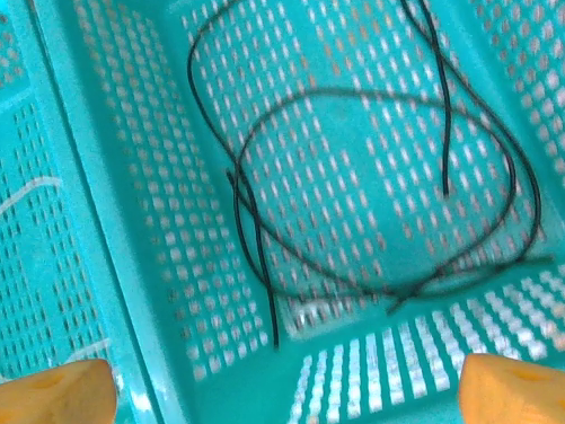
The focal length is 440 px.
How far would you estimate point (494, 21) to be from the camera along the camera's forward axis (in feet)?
0.843

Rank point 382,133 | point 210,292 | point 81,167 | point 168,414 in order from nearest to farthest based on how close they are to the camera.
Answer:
1. point 168,414
2. point 81,167
3. point 210,292
4. point 382,133

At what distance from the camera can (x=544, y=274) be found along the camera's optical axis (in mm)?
250

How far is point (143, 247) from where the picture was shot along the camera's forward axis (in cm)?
22.7

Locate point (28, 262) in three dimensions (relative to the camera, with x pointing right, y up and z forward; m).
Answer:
(-0.209, -0.041, 0.360)

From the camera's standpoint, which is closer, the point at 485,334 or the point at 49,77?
the point at 485,334

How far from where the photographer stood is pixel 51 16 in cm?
24.4

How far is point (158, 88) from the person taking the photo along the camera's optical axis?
0.984 ft

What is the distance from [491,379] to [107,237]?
7.54 inches

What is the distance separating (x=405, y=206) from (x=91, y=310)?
0.815ft

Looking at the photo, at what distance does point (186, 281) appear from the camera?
245mm

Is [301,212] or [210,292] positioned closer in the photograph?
[210,292]

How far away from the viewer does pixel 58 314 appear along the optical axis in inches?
13.70

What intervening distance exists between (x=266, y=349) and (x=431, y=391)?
11.9 centimetres

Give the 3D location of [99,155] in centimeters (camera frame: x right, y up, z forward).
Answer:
(-9.5, 3.0, 22.9)

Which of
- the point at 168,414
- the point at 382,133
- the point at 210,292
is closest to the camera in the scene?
the point at 168,414

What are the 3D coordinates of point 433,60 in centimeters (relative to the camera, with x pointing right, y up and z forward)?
(10.0, 10.0, 28.9)

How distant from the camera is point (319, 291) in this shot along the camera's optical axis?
0.973 feet

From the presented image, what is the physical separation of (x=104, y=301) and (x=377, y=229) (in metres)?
0.171

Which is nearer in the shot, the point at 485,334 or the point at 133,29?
the point at 485,334

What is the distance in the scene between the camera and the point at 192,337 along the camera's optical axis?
0.230m

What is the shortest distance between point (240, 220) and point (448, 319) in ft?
0.486

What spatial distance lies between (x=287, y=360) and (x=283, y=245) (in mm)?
75
